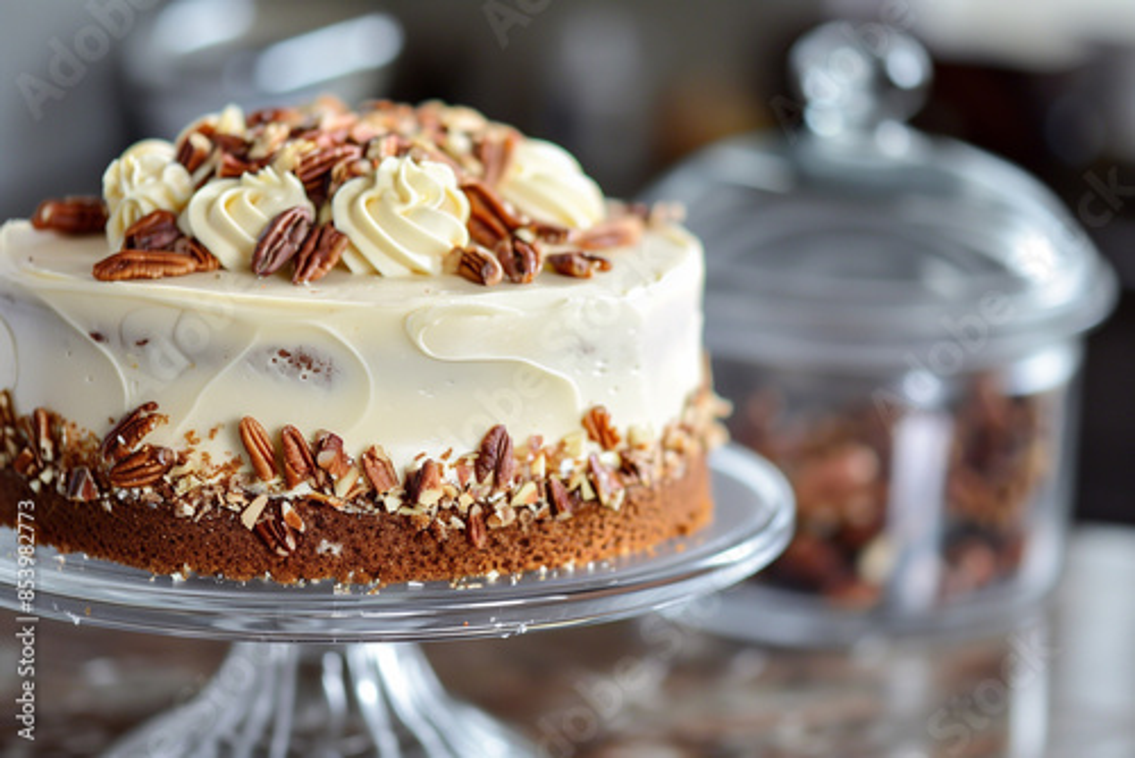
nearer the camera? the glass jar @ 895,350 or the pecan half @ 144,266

The pecan half

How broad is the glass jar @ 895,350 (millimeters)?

148 mm

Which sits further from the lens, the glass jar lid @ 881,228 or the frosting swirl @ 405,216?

The glass jar lid

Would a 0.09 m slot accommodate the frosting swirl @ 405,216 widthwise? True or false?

True

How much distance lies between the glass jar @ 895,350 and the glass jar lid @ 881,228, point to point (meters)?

0.052 m

